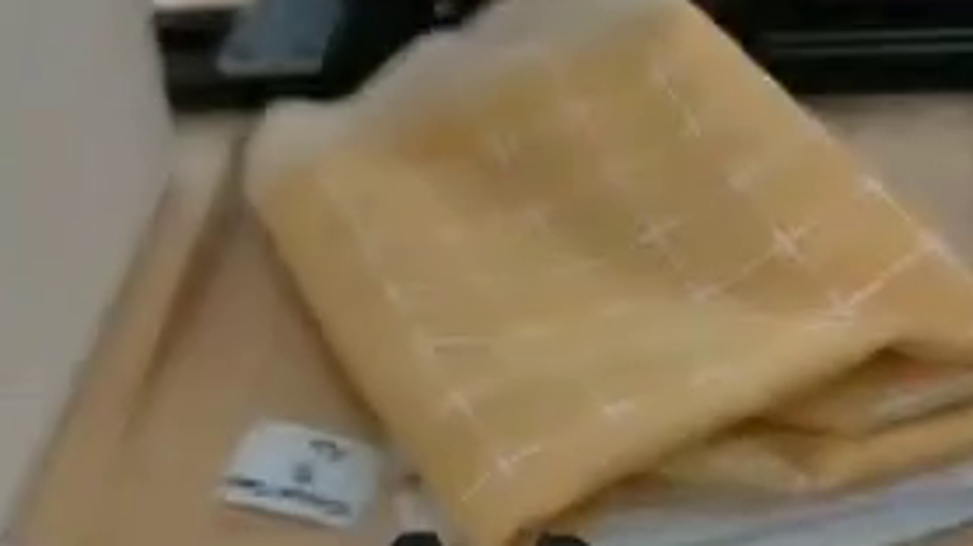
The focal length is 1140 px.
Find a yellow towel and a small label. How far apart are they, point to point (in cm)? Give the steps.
Yellow towel: at (638, 302), depth ≈ 38.6 cm
Small label: at (302, 474), depth ≈ 38.1 cm
Difference in the image plane ≈ 12.8 cm
Depth difference = 38.6 − 38.1 = 0.5 cm
Straight-line distance = √(difference in the image plane² + depth difference²) = √(12.8² + 0.5²) = 12.8 cm
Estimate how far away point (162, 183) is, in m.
0.486
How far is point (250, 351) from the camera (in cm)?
42.8
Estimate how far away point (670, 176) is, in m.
0.418
